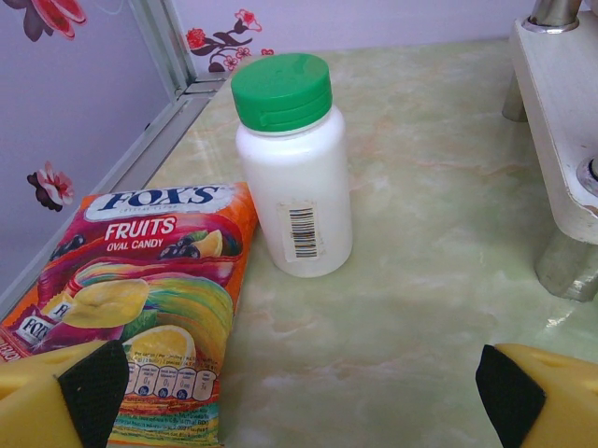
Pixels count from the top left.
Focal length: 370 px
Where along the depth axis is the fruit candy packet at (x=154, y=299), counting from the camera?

~171 millimetres.

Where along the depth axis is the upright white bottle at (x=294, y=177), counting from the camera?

~153 millimetres.

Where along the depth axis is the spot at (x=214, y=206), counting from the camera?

~210 millimetres.

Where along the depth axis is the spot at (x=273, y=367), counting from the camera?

~172 millimetres.

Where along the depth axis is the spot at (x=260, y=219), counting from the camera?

~187 millimetres.

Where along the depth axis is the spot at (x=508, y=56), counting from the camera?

~352 millimetres.

